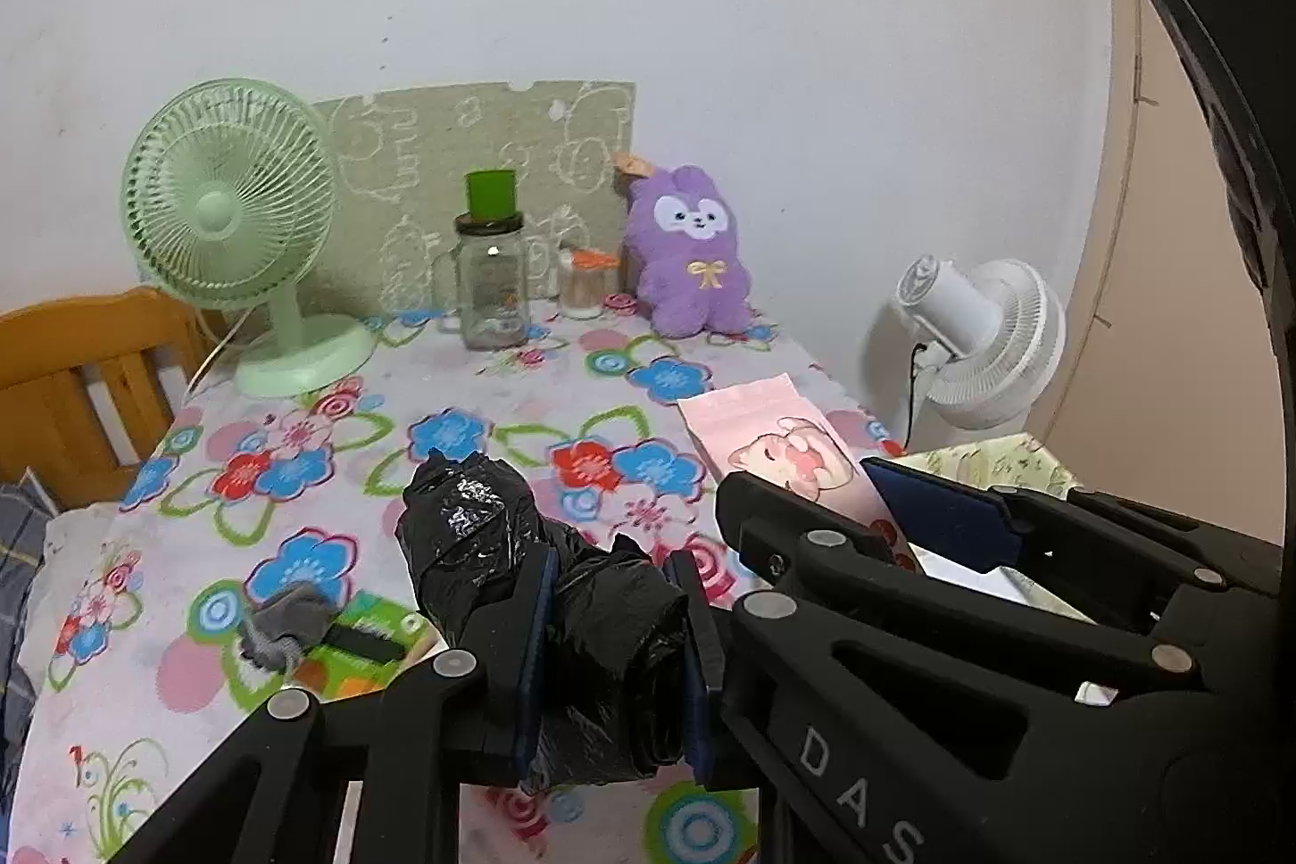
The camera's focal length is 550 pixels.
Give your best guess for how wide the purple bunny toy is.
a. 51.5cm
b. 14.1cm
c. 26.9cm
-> b
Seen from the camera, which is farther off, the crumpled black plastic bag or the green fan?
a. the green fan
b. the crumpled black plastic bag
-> a
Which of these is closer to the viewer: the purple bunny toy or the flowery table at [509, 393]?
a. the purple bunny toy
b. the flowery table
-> b
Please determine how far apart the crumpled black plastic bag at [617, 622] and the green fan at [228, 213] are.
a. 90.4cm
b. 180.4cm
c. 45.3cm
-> c
